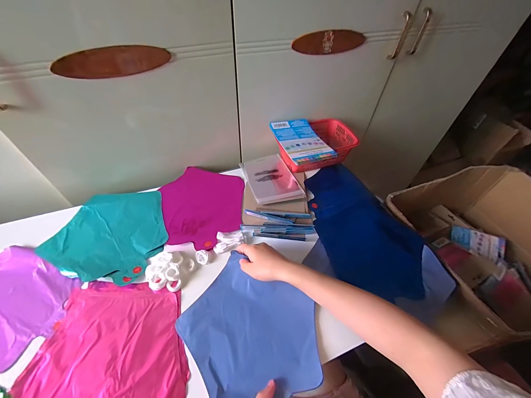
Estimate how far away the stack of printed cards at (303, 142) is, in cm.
61.3
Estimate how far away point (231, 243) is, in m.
0.49
